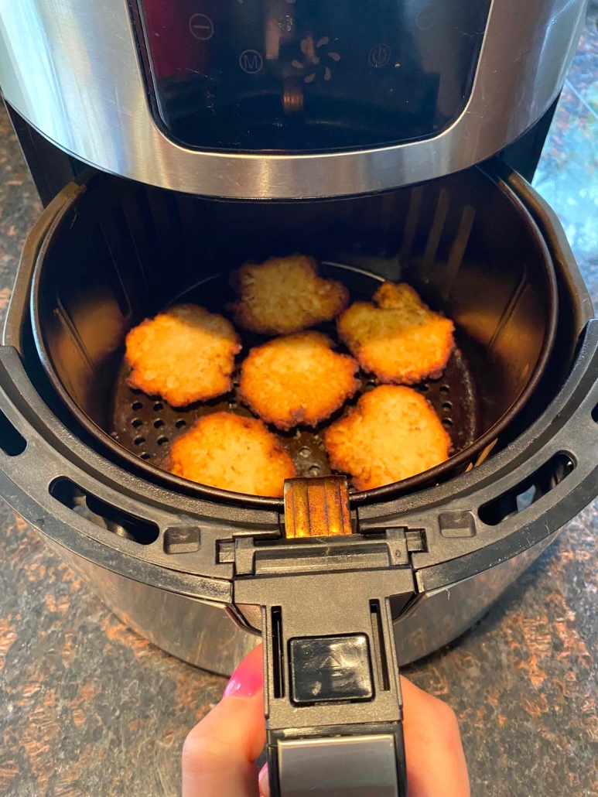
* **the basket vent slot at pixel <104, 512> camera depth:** 29.5 cm
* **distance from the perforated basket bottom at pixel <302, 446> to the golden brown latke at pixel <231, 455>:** 4.4 cm
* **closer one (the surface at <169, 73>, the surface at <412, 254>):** the surface at <169, 73>
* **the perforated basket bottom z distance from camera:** 41.4 cm
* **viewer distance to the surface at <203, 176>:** 28.3 cm
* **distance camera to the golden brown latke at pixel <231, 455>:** 38.4 cm
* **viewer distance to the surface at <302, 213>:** 43.5 cm
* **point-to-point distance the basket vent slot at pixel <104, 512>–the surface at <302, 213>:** 20.4 cm
